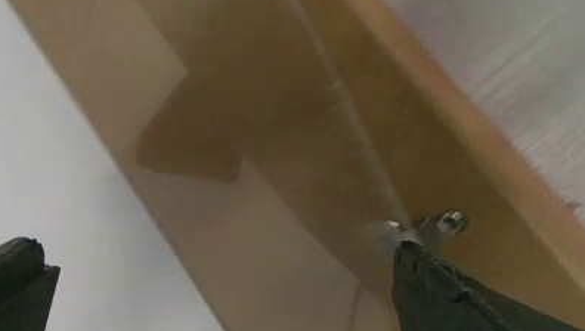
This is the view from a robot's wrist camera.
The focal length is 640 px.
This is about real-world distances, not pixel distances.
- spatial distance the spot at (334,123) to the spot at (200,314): 81 millimeters.
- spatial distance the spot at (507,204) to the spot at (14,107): 146 millimeters.
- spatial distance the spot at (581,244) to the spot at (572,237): 4 millimeters.
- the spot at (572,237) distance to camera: 184 millimeters.
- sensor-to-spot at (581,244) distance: 185 millimeters.
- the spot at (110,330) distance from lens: 213 millimeters.
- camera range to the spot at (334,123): 170 millimeters.
